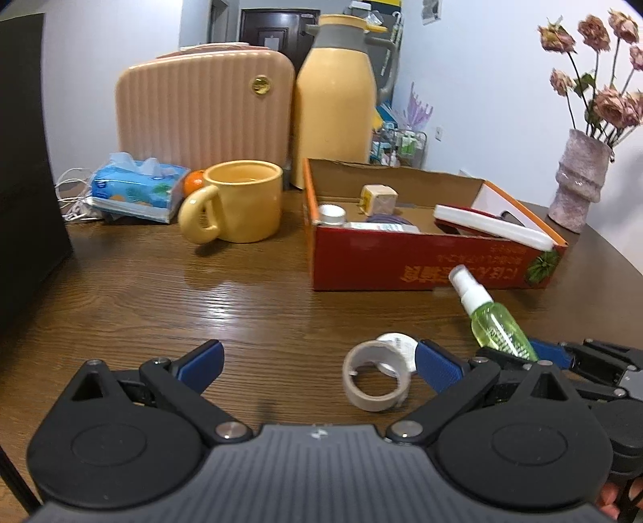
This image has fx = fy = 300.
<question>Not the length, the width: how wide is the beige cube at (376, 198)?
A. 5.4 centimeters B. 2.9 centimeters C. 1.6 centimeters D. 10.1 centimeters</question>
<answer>A</answer>
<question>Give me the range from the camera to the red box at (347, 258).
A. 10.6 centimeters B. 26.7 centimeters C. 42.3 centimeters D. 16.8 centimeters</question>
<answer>B</answer>
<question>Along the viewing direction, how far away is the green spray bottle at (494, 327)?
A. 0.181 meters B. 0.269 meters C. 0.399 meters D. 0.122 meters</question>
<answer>A</answer>
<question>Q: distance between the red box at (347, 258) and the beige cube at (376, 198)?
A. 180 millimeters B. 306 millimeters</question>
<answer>A</answer>
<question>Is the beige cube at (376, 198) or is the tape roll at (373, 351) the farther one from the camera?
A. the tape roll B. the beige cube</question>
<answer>B</answer>
